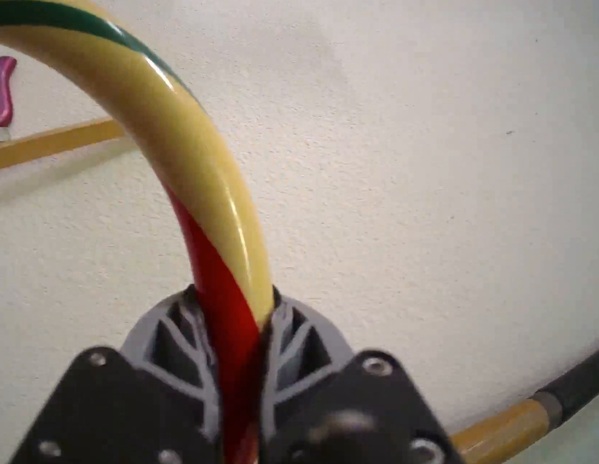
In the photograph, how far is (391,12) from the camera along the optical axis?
1.711ft

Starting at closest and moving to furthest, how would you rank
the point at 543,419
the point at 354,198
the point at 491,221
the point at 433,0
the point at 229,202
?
the point at 229,202 < the point at 543,419 < the point at 354,198 < the point at 491,221 < the point at 433,0

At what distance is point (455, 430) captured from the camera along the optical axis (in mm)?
287

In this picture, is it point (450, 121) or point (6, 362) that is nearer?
point (6, 362)

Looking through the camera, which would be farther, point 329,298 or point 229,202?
point 329,298

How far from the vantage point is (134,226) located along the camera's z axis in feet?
0.974

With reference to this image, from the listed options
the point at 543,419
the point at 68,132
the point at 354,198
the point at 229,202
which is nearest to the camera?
the point at 229,202

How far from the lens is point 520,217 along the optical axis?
39.4cm

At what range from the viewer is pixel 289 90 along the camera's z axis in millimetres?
405

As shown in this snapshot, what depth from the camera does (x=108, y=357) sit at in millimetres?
74

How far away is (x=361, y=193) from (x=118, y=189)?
239 mm

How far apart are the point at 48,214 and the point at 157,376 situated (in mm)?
289

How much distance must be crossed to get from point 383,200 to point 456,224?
79 millimetres

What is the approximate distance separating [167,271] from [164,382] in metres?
0.230

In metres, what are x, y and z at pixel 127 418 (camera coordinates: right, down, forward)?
(-0.031, 0.036, 0.061)

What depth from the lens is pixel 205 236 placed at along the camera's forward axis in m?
0.096

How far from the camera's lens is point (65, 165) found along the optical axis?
30.4cm

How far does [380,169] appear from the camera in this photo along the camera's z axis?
1.250ft

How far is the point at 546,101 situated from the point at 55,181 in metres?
0.653

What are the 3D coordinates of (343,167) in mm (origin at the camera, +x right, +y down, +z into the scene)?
(47, -66, 372)

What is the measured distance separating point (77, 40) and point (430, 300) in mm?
329

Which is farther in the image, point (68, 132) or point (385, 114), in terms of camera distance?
point (385, 114)

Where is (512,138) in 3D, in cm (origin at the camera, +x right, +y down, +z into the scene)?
(27.3, -11.4, 44.6)
